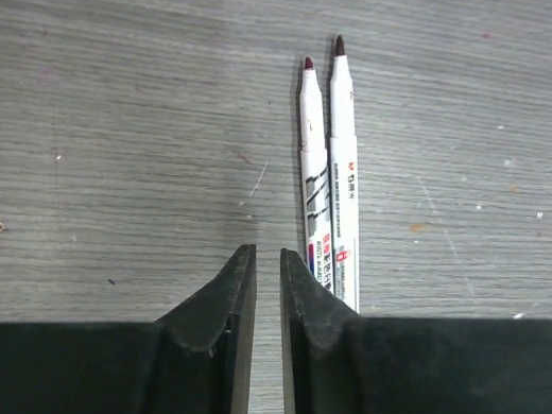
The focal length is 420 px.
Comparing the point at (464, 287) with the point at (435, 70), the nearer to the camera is the point at (435, 70).
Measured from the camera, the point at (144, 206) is 6.2 inches away.
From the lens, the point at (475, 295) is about 8.0 inches away.
